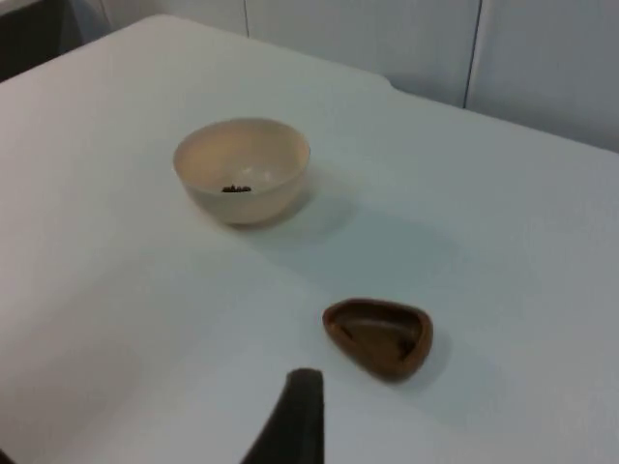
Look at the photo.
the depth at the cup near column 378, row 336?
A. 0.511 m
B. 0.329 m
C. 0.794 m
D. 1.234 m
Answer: A
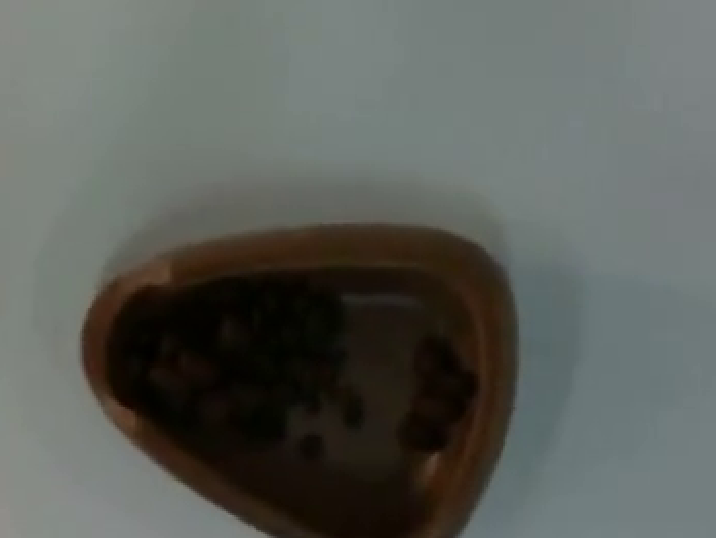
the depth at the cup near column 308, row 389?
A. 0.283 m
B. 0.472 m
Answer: A
